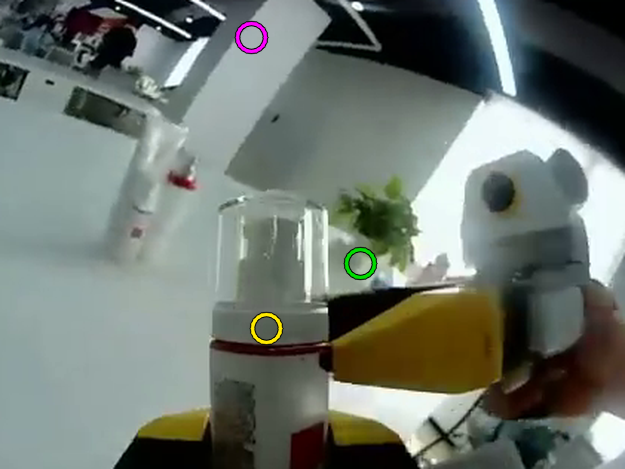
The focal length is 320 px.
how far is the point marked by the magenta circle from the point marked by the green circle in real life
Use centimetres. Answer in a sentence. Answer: The point marked by the magenta circle lies at a distance from the point marked by the green circle of about 236.2 cm.
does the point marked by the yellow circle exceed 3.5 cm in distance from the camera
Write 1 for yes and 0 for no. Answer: 1
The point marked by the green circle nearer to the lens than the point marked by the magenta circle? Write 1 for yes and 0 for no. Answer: 1
